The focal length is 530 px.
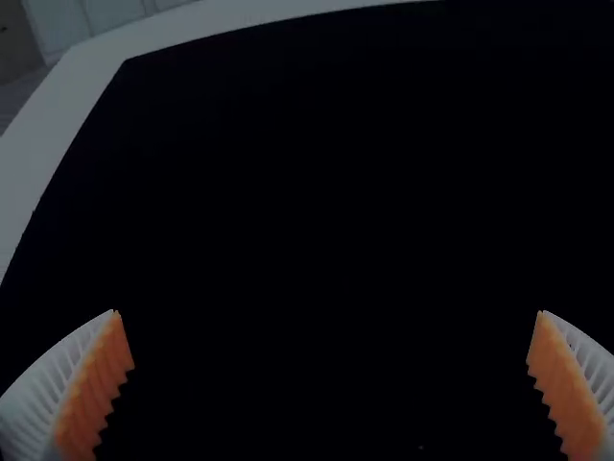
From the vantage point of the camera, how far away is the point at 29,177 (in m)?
0.490

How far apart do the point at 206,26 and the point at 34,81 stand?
10.017 feet

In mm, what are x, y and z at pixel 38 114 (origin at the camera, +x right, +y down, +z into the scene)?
(-419, -177, 616)

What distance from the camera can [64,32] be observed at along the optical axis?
9.668 ft

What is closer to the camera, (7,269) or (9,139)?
(7,269)

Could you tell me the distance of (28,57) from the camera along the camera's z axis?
9.869ft

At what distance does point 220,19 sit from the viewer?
2.300 ft

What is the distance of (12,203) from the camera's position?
461mm

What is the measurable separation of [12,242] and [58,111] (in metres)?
0.267

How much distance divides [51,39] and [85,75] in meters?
3.048

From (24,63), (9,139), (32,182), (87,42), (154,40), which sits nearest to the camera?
(32,182)

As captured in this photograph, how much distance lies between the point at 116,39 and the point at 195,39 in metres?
0.244

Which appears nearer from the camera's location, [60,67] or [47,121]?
[47,121]

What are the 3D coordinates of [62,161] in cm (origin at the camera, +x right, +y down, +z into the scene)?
(-27.8, -8.0, 46.9)

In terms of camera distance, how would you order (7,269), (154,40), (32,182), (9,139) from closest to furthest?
(7,269), (32,182), (9,139), (154,40)

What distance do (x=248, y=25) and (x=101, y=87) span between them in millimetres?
218

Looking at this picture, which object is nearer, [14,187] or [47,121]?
[14,187]

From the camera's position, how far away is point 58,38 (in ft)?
9.744

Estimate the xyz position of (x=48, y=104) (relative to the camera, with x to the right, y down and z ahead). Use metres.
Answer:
(-0.414, -0.196, 0.634)

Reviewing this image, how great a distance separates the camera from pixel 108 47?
0.743m

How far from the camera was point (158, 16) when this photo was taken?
2.614 ft

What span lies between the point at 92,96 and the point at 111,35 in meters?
0.274

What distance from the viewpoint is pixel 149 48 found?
682mm
